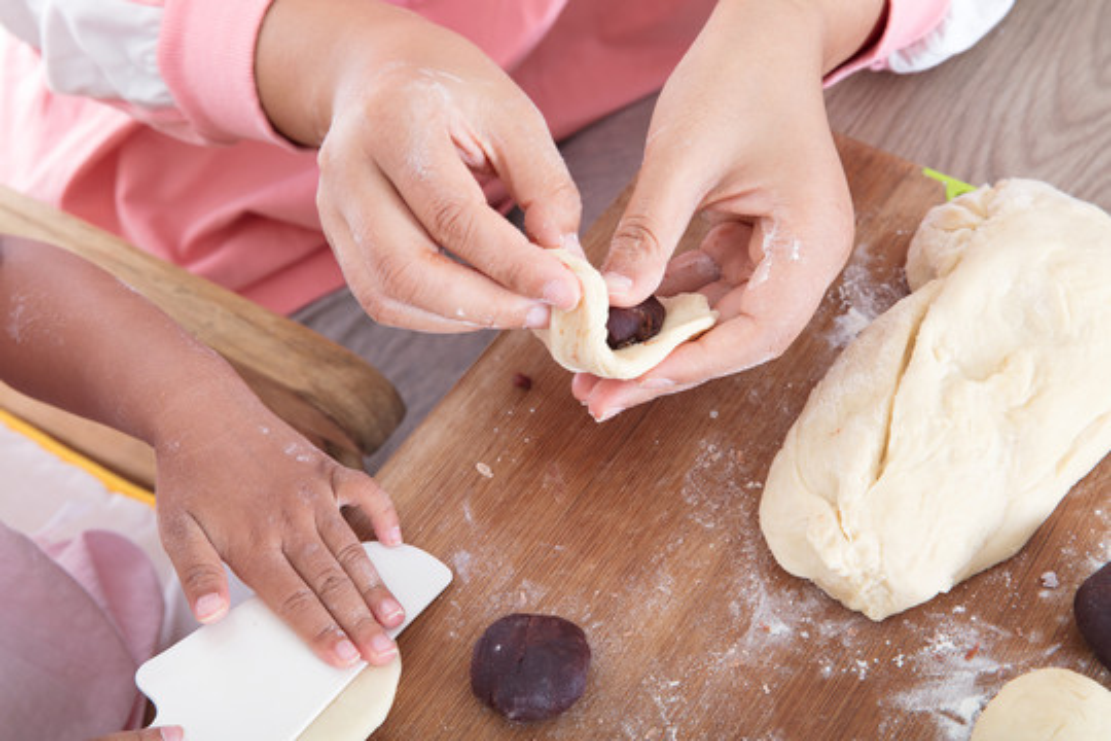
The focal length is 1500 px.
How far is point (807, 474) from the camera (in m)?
0.57
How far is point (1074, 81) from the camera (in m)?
0.70
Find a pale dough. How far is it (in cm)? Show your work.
Location: (591, 332)
Edge pixels: (538, 330), (708, 328)
Size in the image = sqrt((708 - 538)^2 + (330 - 328)^2) = 170 px
Actual size ≈ 6.3 cm
Distance from the camera = focal length * actual size / size in the image = 1500 * 6.3 / 170 = 55.6 cm
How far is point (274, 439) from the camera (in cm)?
60.1
